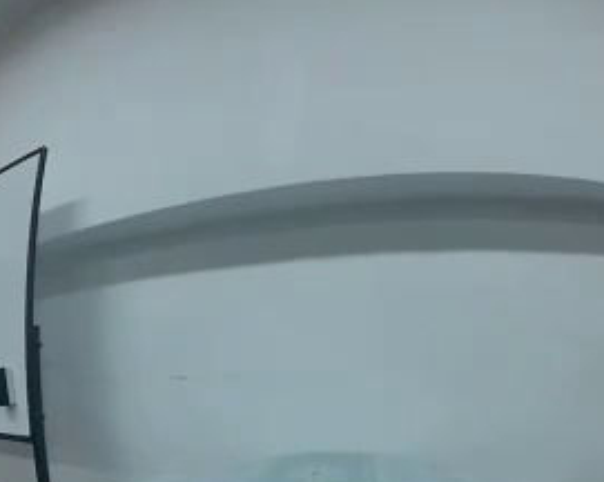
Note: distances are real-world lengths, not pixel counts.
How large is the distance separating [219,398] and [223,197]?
0.60 m

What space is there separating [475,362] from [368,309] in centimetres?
34.6

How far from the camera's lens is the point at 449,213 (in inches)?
40.94

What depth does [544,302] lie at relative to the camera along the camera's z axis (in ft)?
2.99

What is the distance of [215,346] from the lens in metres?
0.98

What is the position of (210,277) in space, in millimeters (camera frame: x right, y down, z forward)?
(-292, 109, 1062)

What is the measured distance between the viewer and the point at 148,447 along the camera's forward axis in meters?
0.90

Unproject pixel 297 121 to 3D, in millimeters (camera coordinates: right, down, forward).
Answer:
(-9, -347, 1023)

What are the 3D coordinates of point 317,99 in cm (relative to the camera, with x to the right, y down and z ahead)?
(5.0, -42.1, 104.4)

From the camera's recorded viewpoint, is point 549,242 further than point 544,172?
Yes

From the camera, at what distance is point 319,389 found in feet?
2.96

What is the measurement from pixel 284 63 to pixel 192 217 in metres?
0.57

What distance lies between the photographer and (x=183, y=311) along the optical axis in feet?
3.40

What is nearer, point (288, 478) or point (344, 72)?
point (288, 478)

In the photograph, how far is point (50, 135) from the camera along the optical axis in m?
1.22

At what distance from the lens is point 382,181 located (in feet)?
3.15

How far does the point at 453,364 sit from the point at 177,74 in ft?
4.26

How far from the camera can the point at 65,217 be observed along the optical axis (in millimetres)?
1052

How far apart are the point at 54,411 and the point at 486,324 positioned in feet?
5.16

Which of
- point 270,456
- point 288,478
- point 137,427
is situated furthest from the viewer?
point 137,427

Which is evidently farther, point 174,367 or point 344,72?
point 344,72

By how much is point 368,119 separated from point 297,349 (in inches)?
27.09

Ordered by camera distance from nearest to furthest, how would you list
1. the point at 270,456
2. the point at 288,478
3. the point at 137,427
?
1. the point at 288,478
2. the point at 270,456
3. the point at 137,427
